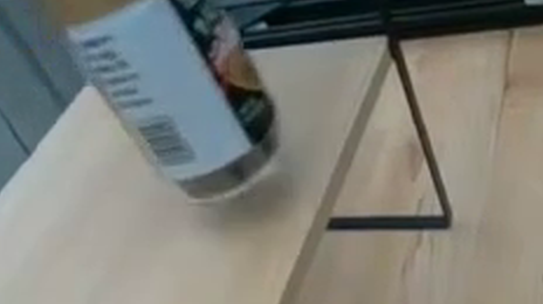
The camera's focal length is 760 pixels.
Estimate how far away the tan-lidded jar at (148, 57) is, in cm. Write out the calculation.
Physical span ≈ 5.4 cm
Endpoints: (102, 92), (216, 7)
Span in the image = sqrt((216 - 102)^2 + (92 - 7)^2) = 142 px
Distance from the camera = focal length * physical span / span in the image = 760 * 5.4 / 142 = 28.9 cm
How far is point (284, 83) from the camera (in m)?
0.41
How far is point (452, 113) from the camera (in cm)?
59.1
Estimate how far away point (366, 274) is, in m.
0.50
